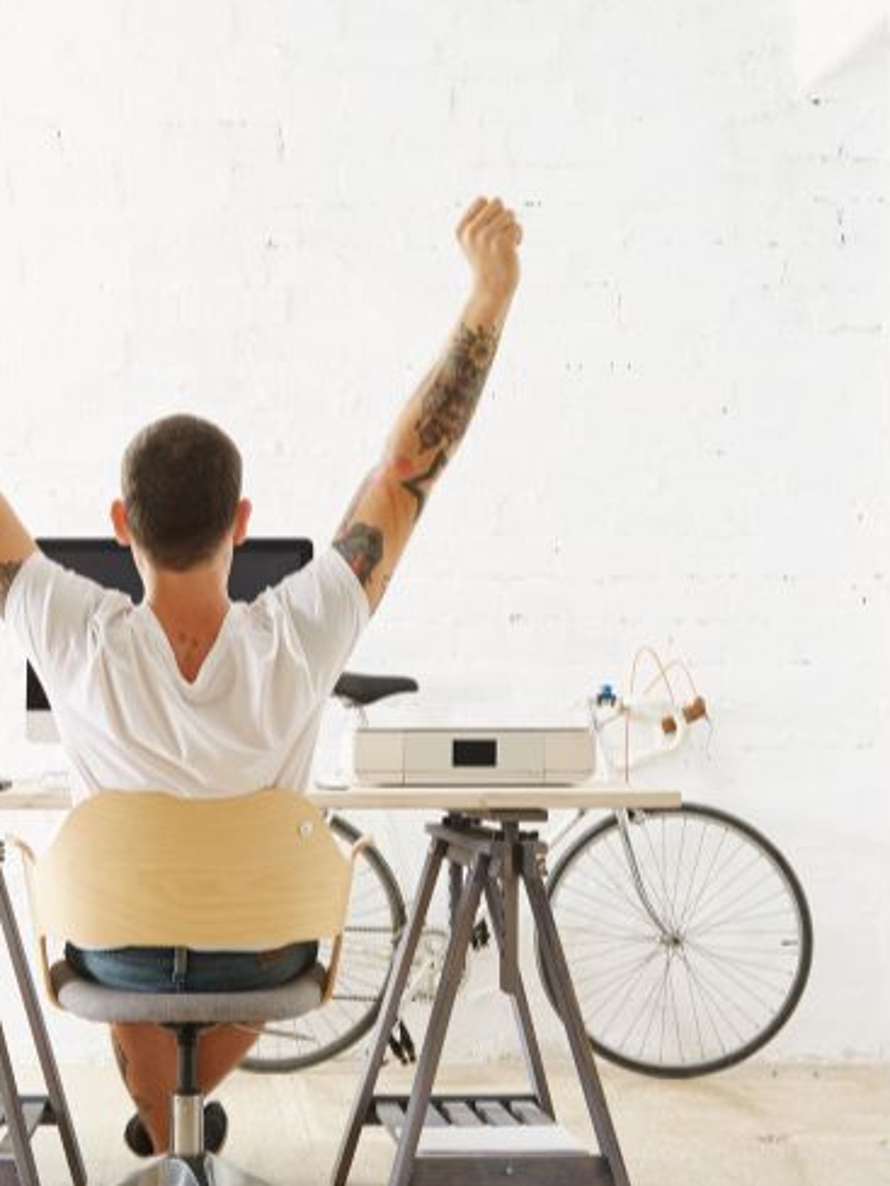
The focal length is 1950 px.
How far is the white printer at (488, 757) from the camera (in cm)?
304.3
